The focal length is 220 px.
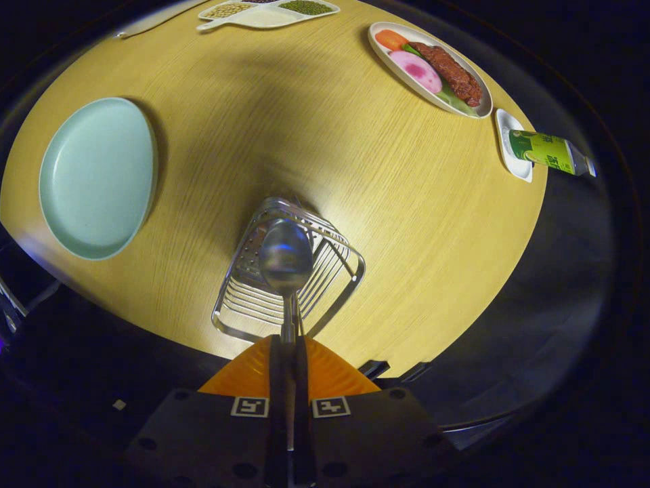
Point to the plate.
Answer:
(95, 177)

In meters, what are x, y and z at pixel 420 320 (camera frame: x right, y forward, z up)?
(0.164, 0.316, -0.141)

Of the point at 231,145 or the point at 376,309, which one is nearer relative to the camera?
the point at 231,145

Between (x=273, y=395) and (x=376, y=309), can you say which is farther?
(x=376, y=309)

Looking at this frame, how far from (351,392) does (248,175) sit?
0.205m

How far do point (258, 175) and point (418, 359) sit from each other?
0.508 meters

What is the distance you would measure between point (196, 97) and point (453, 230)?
0.353 m

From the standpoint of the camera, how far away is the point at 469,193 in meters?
0.236

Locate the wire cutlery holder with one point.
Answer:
(326, 270)

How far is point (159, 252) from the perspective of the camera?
19.6 centimetres

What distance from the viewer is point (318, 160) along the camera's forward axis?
0.192 m

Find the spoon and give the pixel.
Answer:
[286, 261]

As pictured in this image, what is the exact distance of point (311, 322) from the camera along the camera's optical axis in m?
0.271

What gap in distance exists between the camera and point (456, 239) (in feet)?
0.854

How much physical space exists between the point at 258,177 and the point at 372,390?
204mm

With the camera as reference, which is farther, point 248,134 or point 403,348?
point 403,348

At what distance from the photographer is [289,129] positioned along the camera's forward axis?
175 millimetres

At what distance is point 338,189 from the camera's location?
0.207 metres

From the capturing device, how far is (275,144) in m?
0.179

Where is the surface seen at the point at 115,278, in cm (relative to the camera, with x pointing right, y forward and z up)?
(-29.1, 19.4, -5.7)
